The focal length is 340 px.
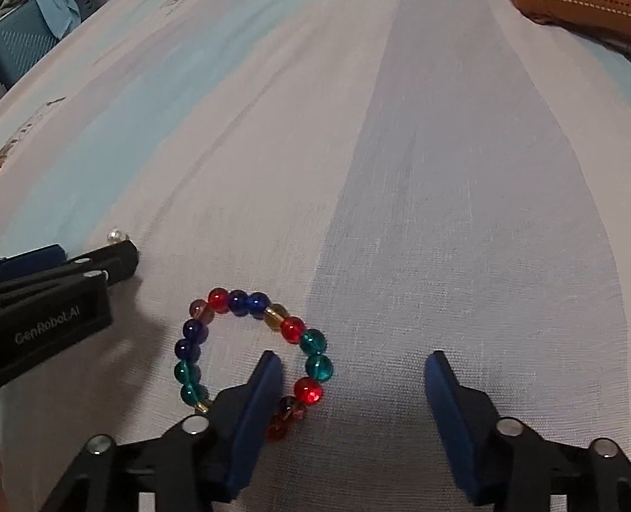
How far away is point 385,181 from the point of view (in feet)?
0.57

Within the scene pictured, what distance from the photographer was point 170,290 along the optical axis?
0.15 meters

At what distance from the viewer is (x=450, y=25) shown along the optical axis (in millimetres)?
333

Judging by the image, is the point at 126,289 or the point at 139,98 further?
the point at 139,98

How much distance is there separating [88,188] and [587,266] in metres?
0.32

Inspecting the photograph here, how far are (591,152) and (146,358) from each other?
301 millimetres

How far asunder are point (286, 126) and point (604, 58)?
490mm

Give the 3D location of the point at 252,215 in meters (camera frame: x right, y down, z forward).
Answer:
(-0.032, -0.021, 0.171)

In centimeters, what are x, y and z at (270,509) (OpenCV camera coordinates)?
(-1.9, 8.9, 9.6)

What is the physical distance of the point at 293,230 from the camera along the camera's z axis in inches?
6.36

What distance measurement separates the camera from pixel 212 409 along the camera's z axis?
0.08m

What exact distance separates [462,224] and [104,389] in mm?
186

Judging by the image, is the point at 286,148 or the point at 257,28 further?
the point at 257,28

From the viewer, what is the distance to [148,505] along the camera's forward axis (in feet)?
0.32

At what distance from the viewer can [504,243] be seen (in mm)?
144

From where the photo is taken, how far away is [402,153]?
7.36 inches

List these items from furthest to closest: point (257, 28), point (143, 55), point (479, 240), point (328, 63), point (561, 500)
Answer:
point (143, 55) → point (257, 28) → point (328, 63) → point (479, 240) → point (561, 500)
